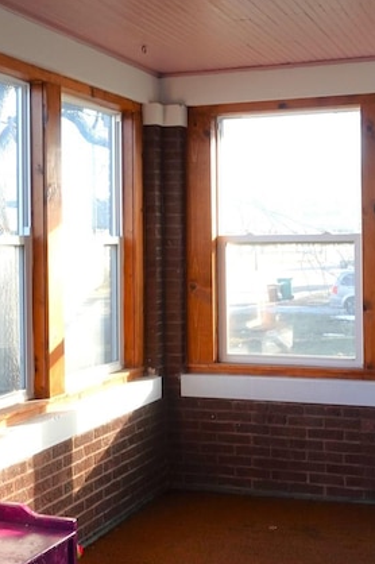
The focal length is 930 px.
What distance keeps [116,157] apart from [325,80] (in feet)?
4.73

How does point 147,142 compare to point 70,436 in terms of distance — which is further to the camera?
point 147,142

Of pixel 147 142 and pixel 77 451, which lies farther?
pixel 147 142

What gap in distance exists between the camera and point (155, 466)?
621 cm

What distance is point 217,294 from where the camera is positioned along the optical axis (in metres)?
6.39

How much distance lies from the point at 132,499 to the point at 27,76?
2674 millimetres

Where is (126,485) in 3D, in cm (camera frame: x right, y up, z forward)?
(-38, -124, 576)

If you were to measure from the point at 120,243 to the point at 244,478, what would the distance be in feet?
5.82

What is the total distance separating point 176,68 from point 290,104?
2.61ft

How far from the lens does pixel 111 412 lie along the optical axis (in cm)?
552

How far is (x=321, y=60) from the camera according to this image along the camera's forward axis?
19.5 feet

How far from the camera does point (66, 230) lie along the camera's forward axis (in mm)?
5351

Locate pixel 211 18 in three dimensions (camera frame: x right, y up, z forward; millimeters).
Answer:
(123, 1378, 4820)

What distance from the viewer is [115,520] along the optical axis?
560cm

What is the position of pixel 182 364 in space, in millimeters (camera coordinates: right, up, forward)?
(-33, -565, 6390)

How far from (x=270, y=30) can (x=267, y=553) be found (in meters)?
2.86

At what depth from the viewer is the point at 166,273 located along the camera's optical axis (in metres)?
6.39

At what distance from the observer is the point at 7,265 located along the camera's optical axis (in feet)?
15.7

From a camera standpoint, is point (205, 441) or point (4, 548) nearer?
point (4, 548)

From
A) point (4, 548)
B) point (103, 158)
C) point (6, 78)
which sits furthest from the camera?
point (103, 158)

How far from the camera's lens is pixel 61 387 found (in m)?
5.14

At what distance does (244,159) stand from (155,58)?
952mm

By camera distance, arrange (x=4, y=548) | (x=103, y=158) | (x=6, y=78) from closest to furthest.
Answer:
(x=4, y=548) → (x=6, y=78) → (x=103, y=158)
